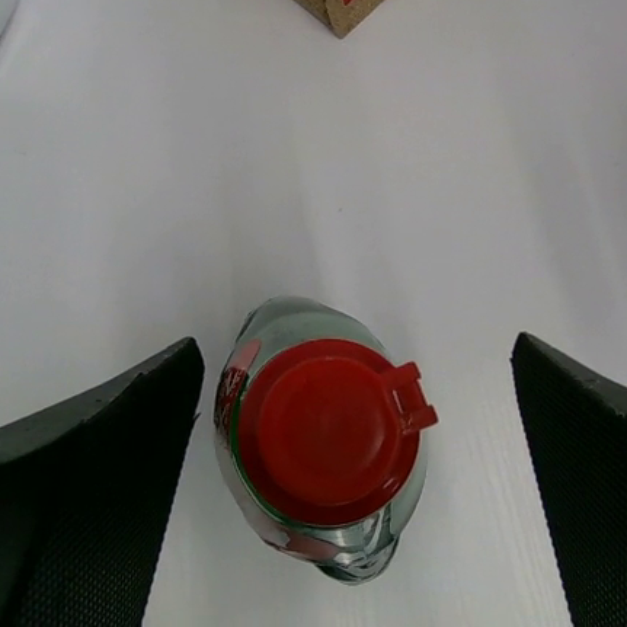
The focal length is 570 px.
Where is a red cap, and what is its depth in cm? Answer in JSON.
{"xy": [333, 419], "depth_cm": 8.5}
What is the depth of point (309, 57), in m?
0.33
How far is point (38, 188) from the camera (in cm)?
29.2
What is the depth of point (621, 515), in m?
0.09
